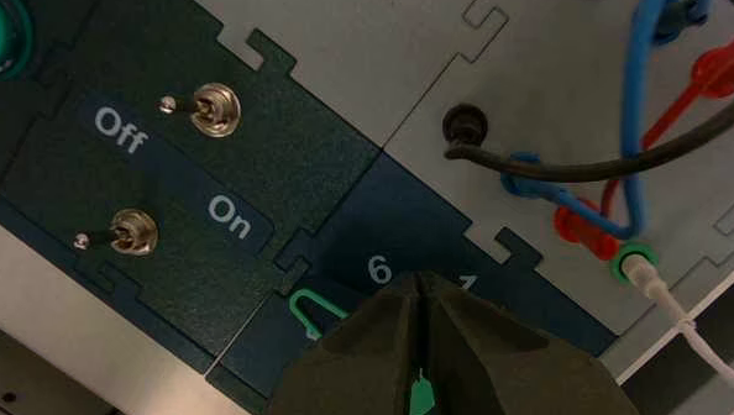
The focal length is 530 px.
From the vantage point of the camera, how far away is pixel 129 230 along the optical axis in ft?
0.58

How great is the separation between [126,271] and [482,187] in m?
0.13

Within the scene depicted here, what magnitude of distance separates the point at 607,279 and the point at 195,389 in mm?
233

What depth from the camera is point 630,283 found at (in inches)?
6.31

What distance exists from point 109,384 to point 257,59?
0.24 metres

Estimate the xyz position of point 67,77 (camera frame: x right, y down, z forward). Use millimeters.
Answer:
(-96, -42, 172)

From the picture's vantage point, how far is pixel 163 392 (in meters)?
0.30

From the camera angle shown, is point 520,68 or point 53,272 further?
point 53,272

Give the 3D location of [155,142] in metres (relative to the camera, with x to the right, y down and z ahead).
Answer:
(-0.069, -0.021, 0.173)

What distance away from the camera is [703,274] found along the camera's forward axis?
0.510 feet

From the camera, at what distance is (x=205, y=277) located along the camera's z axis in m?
0.18

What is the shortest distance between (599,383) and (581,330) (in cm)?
11.2

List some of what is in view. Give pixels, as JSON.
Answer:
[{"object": "knob", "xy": [420, 397]}]

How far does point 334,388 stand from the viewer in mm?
65

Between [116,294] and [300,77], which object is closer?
[300,77]

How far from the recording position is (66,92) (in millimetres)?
173

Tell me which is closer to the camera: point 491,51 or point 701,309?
point 491,51

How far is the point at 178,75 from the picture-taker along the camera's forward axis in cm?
16.6
